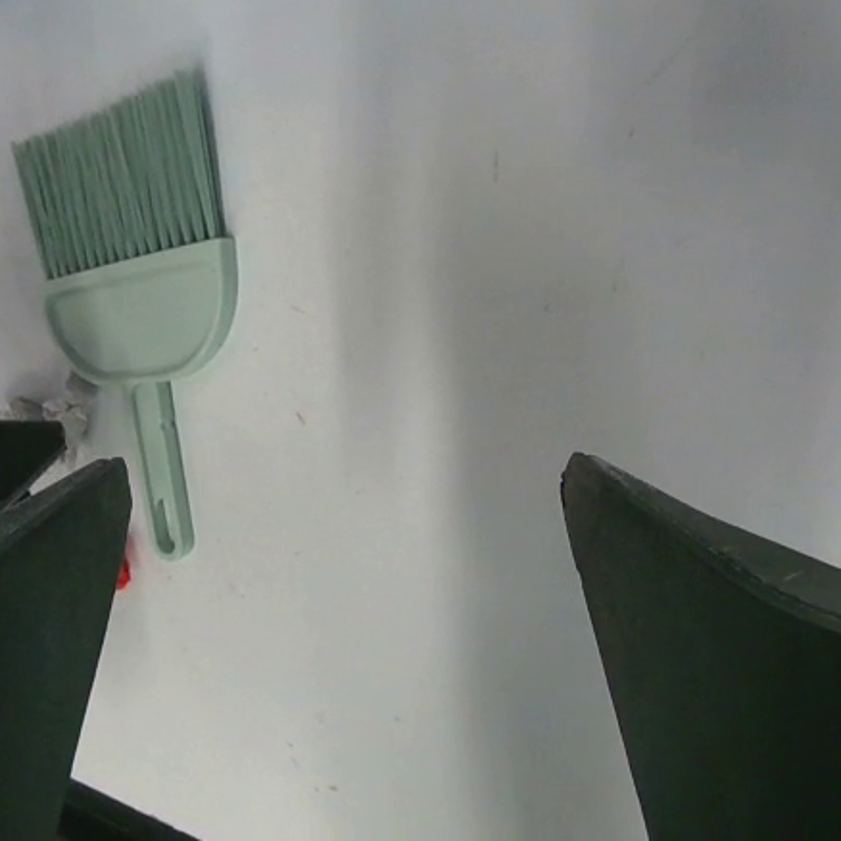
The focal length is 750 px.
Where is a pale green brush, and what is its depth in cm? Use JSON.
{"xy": [121, 183], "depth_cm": 32.0}
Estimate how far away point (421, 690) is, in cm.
27.2
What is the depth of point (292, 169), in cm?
27.0
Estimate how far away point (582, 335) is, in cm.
21.9
